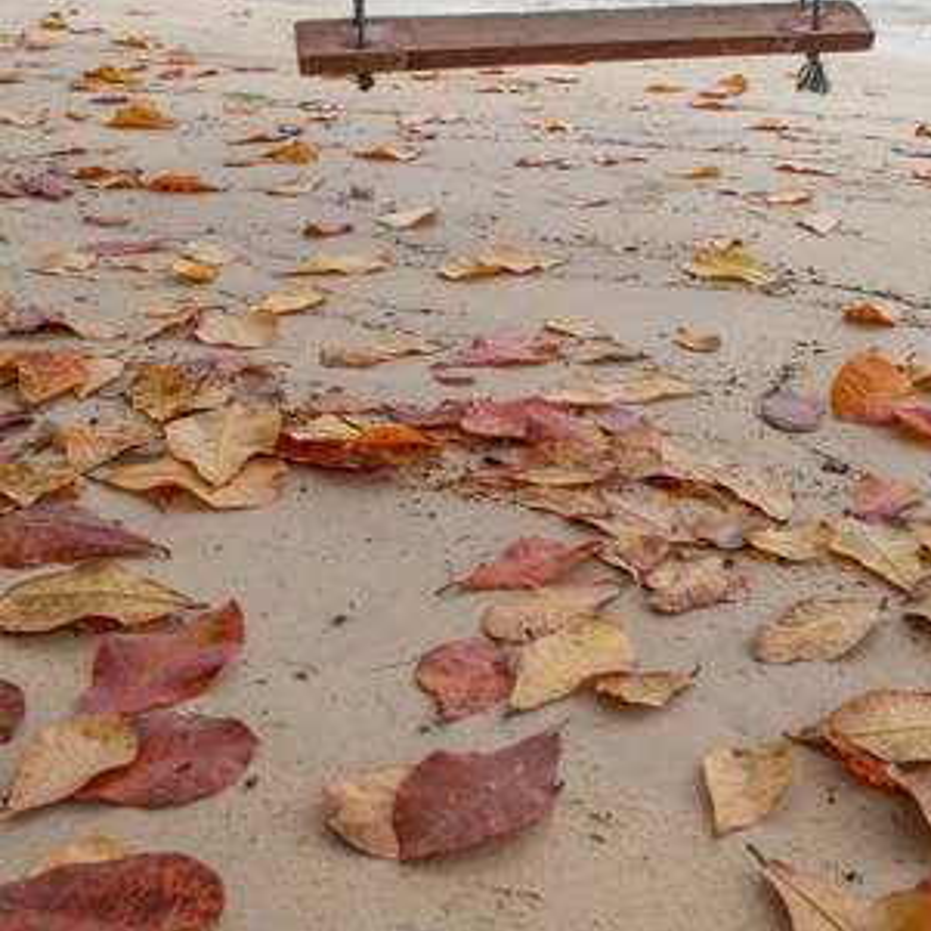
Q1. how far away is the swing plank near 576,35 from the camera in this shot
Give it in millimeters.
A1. Depth: 2110 millimeters.

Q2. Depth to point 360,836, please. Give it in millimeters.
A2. Point 360,836 sits about 1015 millimeters away.

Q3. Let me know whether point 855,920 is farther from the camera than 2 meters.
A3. no

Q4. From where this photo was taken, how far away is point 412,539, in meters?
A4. Roughly 1.38 meters.

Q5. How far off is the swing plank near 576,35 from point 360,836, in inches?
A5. The distance is about 53 inches.

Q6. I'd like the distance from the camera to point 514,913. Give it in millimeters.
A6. About 971 millimeters from the camera.

